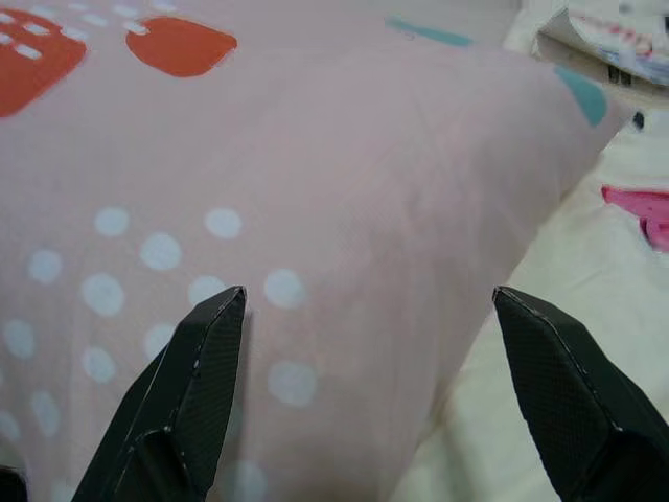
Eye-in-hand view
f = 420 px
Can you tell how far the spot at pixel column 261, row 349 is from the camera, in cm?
~12.9cm.
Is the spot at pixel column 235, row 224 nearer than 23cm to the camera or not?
Yes.
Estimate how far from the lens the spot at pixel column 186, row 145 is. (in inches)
~6.4in.
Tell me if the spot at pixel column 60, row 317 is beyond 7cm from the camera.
Yes.
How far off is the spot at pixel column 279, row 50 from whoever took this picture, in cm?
~20.1cm.
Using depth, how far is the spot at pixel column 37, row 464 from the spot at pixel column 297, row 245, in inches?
~4.1in.
